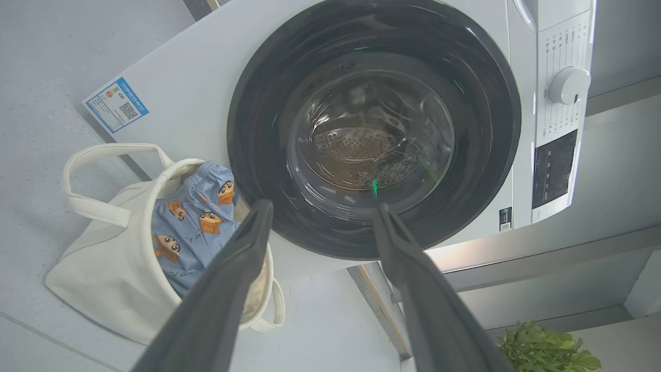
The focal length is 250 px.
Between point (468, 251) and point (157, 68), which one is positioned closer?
point (157, 68)

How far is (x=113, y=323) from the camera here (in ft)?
1.201

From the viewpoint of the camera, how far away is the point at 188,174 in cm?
44.5

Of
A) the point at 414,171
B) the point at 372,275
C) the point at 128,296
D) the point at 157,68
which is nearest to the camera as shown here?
the point at 128,296

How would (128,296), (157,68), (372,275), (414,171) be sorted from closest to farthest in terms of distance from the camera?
(128,296) → (157,68) → (414,171) → (372,275)

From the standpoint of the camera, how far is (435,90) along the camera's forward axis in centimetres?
39.9

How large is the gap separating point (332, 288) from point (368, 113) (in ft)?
3.819

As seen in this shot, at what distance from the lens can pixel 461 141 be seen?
0.431m

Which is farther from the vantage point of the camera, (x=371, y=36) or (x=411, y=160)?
(x=411, y=160)

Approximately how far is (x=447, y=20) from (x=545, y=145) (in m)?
0.300

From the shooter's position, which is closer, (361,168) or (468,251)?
(361,168)

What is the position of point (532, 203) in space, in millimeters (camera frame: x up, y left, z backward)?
(-48, -424, -515)

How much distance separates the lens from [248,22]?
35.4 centimetres

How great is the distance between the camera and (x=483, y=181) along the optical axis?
444 mm

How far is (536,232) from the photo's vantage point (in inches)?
66.93

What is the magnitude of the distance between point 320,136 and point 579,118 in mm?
445

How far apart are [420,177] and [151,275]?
0.456 m

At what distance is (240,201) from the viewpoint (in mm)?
531

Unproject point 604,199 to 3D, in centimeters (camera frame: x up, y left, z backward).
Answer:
(-11.6, -177.0, -153.2)

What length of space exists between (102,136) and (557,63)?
2.624ft

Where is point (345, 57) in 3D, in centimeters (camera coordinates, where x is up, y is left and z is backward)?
(18.0, -2.6, -36.9)

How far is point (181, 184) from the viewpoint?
454 millimetres

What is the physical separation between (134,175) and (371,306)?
5.805 ft
